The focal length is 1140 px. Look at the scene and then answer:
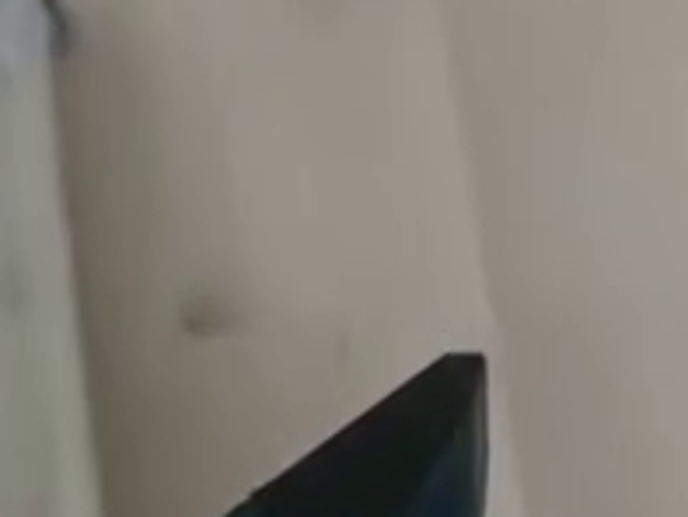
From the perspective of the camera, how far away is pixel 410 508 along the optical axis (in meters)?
0.080

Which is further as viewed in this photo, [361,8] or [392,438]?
[361,8]

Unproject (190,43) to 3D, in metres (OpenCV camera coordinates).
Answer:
(-0.046, -0.068, 0.372)

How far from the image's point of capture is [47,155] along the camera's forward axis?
320mm

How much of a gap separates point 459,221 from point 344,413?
7.1cm

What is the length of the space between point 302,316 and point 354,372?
0.024 metres

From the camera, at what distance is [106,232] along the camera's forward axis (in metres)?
0.363

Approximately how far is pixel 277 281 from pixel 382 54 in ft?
0.267

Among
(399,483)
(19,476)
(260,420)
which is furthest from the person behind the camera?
(260,420)

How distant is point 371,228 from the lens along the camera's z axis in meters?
0.370

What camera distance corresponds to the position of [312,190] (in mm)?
370

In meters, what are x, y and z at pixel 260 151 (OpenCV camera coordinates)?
(-0.024, -0.034, 0.370)

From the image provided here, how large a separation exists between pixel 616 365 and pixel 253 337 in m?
0.118

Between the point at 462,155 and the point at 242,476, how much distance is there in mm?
122

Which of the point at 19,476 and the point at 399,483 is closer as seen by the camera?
the point at 399,483

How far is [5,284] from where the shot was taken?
0.315 m

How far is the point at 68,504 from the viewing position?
0.310 m

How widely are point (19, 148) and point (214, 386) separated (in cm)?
9.2

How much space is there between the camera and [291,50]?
1.228ft

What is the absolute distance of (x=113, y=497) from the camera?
0.354 meters

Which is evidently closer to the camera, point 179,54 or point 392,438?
point 392,438

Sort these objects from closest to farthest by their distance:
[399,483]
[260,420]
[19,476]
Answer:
1. [399,483]
2. [19,476]
3. [260,420]

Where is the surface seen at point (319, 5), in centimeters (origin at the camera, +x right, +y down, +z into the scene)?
(-0.6, -8.3, 37.7)
